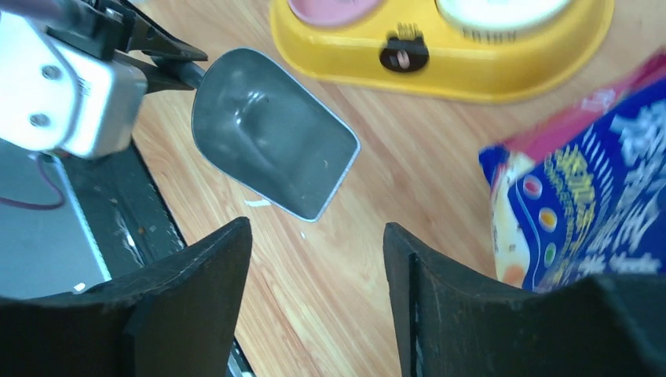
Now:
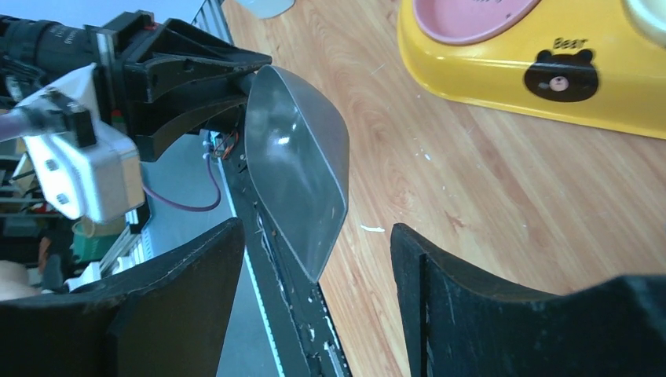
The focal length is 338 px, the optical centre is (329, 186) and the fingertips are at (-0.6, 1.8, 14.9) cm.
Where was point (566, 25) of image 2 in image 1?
[402, 15]
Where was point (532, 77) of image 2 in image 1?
[384, 53]
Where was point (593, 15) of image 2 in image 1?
[418, 10]
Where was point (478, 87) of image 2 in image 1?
[343, 65]
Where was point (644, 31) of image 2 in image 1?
[451, 24]
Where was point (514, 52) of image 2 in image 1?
[368, 32]
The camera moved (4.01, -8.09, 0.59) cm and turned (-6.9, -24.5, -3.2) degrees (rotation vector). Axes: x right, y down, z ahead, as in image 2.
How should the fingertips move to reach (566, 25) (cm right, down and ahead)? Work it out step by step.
In image 1: (402, 15)
Lens distortion: small
Without the rotation = (402, 15) rotated by (6.9, 24.5, 3.2) degrees = (612, -80)
Shift in y = -80 − 25 = -105 px
Pixels from centre = -80 − 186 = -266 px
Depth = (focal length × move down − pixels from centre × move ahead) ÷ shift = (338 × (-8.09) − (-266) × 0.59) ÷ (-105) = (-2734.42 − (-156.94)) ÷ (-105) = -2577.48 ÷ (-105) = 24.5 cm
Right of the camera ≈ 17.4 cm
Down from the camera ≈ -11.8 cm
Offset = (right, down, depth) − fingertips = (17.4, -11.8, 24.5) − (-0.6, 1.8, 14.9) = (18.0, -13.6, 9.6) cm
Would closing now pinch that exact spot? no
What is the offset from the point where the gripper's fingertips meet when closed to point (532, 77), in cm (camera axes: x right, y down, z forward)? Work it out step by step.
In image 1: (384, 53)
Lens distortion: small
Without the rotation = (384, 53) rotated by (6.9, 24.5, 3.2) degrees = (577, -21)
Shift in y = -21 − 77 = -98 px
Pixels from centre = -21 − 186 = -207 px
Depth = (focal length × move down − pixels from centre × move ahead) ÷ shift = (338 × (-8.09) − (-207) × 0.59) ÷ (-98) = (-2734.42 − (-122.13)) ÷ (-98) = -2612.29 ÷ (-98) = 26.7 cm
Right of the camera ≈ 16.2 cm
Down from the camera ≈ -8.7 cm
Offset = (right, down, depth) − fingertips = (16.2, -8.7, 26.7) − (-0.6, 1.8, 14.9) = (16.8, -10.5, 11.8) cm
Would closing now pinch that exact spot? no
